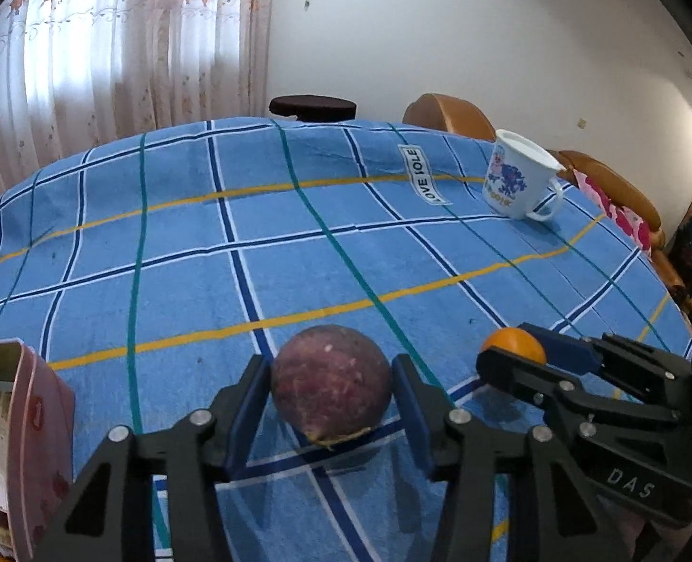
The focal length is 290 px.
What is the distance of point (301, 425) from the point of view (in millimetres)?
97

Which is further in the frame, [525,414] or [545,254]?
[545,254]

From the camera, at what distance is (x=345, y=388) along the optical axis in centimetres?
9.7

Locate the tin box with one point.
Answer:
(31, 419)

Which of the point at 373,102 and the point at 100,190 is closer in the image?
the point at 100,190

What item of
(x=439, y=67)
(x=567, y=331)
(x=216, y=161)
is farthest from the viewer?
(x=439, y=67)

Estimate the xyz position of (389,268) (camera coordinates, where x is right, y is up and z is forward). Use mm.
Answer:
(33, 9, 215)

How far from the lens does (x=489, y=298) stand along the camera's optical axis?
0.675 feet

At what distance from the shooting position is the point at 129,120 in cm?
82.8

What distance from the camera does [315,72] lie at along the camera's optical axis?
188.5 centimetres

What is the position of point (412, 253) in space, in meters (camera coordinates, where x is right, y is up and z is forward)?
(0.054, 0.022, 0.233)

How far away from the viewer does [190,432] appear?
0.06 m

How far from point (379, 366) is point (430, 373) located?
60 millimetres

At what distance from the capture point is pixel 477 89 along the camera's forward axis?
1826mm

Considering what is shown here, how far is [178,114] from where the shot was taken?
43.85 inches

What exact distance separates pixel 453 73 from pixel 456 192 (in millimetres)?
2226

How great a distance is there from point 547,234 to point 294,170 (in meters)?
0.33

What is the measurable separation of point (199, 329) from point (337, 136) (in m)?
0.25
